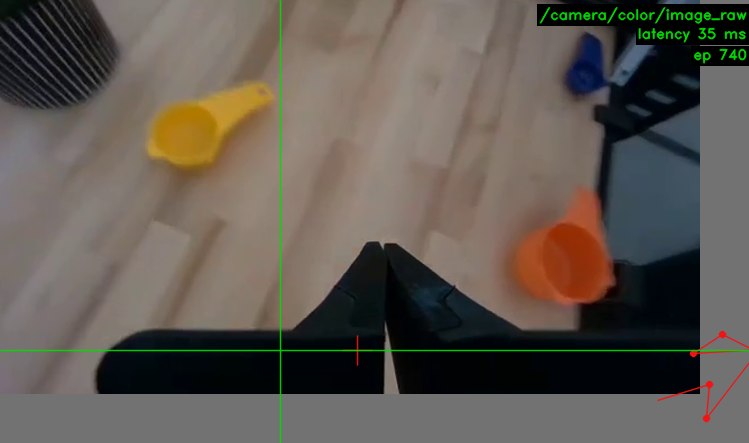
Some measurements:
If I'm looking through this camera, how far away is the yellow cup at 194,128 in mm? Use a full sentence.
The yellow cup at 194,128 is at a depth of 378 mm.

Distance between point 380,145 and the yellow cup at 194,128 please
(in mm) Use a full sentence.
Taking depth into account, point 380,145 and the yellow cup at 194,128 are 205 mm apart.

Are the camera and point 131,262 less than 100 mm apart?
No.

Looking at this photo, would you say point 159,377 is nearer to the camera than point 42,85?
Yes.

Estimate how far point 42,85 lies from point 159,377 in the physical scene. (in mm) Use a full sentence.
Measured in 3D, the distance from point 159,377 to point 42,85 is 426 mm.

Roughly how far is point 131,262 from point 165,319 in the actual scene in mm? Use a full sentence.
As the crow flies, point 131,262 to point 165,319 is 64 mm.

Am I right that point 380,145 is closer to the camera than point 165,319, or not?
No.

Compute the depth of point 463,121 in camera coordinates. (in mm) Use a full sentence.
By my estimate, point 463,121 is 463 mm from the camera.

